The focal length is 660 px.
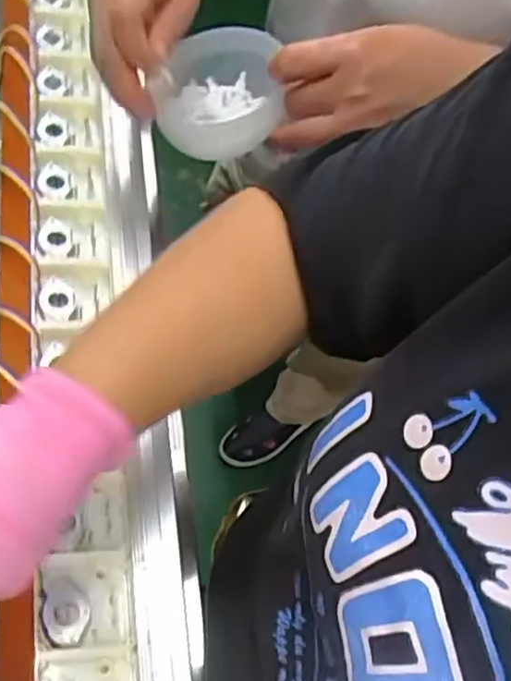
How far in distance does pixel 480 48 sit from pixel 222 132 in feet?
0.540

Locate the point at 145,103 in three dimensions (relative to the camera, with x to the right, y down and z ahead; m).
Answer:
(-0.076, -0.147, 0.453)

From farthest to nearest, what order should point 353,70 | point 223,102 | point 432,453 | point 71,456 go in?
point 223,102 > point 353,70 > point 71,456 > point 432,453

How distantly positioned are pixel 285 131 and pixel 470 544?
0.338 m

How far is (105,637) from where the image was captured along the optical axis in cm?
32.4

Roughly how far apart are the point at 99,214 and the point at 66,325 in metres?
0.098

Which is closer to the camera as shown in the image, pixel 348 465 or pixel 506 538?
pixel 506 538

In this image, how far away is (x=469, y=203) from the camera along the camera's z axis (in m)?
0.250

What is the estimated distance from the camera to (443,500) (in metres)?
0.222

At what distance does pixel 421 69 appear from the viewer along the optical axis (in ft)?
1.478

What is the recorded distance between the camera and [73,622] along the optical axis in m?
0.318

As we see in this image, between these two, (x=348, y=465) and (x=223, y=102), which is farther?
(x=223, y=102)

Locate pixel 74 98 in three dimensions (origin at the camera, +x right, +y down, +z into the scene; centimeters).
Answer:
(-14.0, -17.3, 51.5)

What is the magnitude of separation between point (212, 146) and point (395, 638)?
36.1 centimetres

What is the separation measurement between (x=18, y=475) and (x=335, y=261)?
0.174 m

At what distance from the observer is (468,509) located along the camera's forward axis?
21.5cm

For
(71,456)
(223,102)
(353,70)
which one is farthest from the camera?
(223,102)

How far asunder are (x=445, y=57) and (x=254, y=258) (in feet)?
0.676

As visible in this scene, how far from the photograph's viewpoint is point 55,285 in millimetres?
434

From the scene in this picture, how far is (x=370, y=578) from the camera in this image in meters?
0.232

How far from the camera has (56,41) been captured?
21.90 inches

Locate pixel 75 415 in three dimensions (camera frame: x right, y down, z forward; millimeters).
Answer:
(-75, 33, 259)

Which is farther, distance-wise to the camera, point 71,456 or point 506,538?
point 71,456
